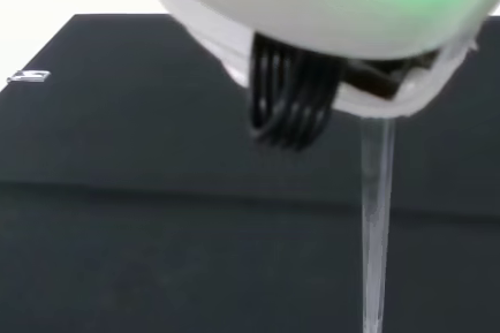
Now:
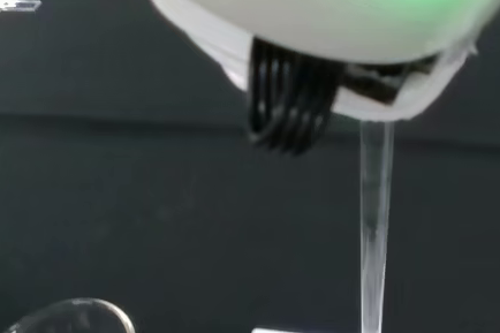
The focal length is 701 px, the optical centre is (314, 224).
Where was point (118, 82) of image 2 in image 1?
[122, 151]
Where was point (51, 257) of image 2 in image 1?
[57, 325]
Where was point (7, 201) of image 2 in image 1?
[15, 269]
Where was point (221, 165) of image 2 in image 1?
[221, 234]
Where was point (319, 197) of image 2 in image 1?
[314, 266]
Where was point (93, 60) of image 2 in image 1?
[100, 130]
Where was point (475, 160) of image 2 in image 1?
[462, 230]
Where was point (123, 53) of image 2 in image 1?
[128, 123]
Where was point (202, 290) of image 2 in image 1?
out of view
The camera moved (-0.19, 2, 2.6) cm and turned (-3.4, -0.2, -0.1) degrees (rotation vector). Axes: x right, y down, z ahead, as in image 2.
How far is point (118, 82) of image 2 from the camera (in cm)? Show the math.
Same point in image 1: (122, 151)
Lens distortion: small
Without the rotation = (122, 151) rotated by (3.4, 0.2, 0.1) degrees = (123, 108)
Shift in y = 108 - 82 = 26 px
Pixels from centre = 108 - 224 = -116 px
Depth = (focal length * move down - pixels from centre * move ahead) / shift = (701 * 2 - (-116) * 2.6) / 26 = (1402 - (-301.6)) / 26 = 1703.6 / 26 = 65.5 cm
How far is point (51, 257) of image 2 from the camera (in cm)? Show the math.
Same point in image 1: (57, 325)
Lens distortion: small
Without the rotation = (57, 325) rotated by (3.4, 0.2, 0.1) degrees = (61, 282)
Shift in y = 282 - 257 = 25 px
Pixels from centre = 282 - 224 = 58 px
Depth = (focal length * move down - pixels from centre * move ahead) / shift = (701 * 2 - 58 * 2.6) / 25 = (1402 - 150.8) / 25 = 1251.2 / 25 = 50.0 cm
